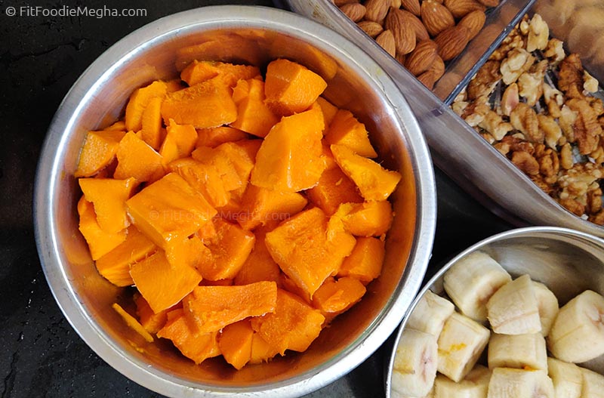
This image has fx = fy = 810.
Query: Between the whole almond at (400, 31) and the mango chunk at (229, 304), which is at greater depth?
a) the whole almond
b) the mango chunk
Result: a
Query: Let's figure out how wide the banana slice at (474, 283) is.
a) 4.7 centimeters
b) 3.1 centimeters
Result: b
Query: Camera distance of the banana slice at (474, 283)?
a) 132.7 centimeters
b) 39.9 centimeters
c) 72.8 centimeters
Result: b
